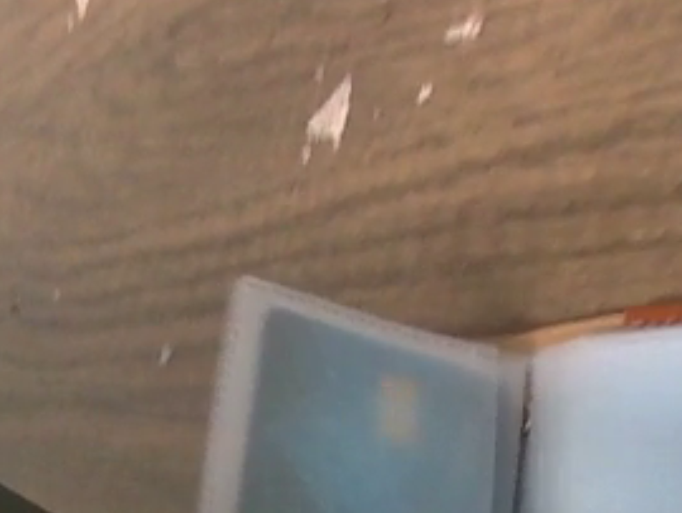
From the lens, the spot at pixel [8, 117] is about 15.5 inches away.
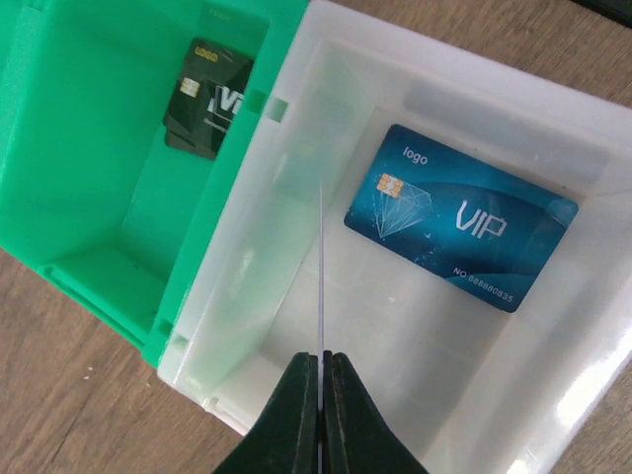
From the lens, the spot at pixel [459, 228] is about 6.8 inches away.
